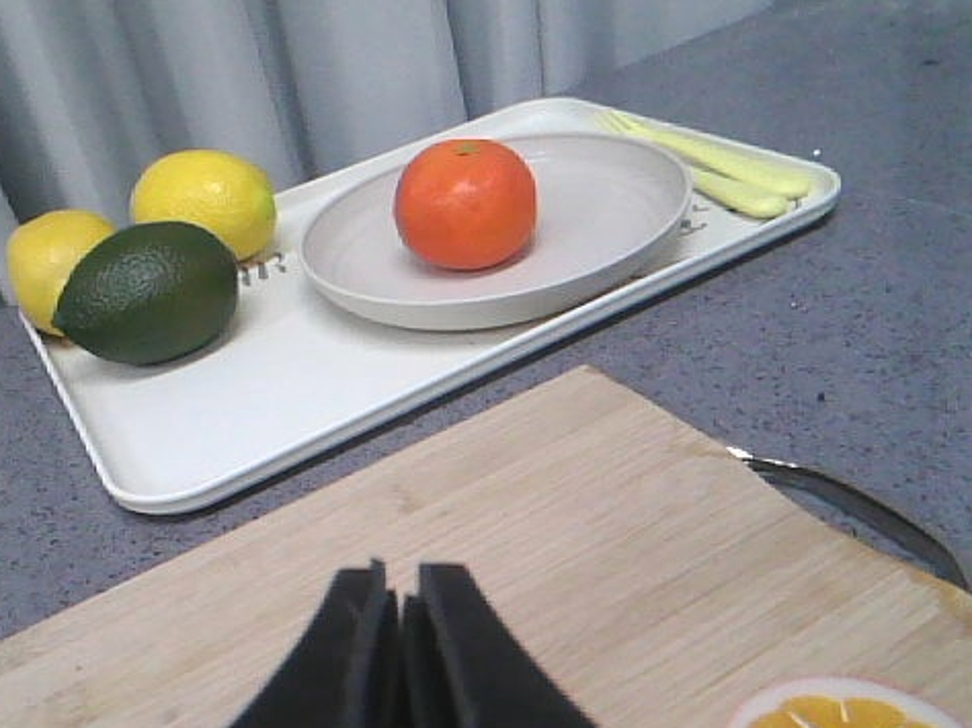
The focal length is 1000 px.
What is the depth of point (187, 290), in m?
0.464
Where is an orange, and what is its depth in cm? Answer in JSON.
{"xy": [464, 201], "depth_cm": 47.3}
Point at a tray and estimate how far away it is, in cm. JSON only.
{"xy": [304, 376], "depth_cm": 45.9}
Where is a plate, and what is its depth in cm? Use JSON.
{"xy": [614, 195], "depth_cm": 54.6}
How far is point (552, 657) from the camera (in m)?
0.275
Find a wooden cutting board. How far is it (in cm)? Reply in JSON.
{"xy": [655, 575], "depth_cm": 29.2}
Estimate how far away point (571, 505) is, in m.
0.326
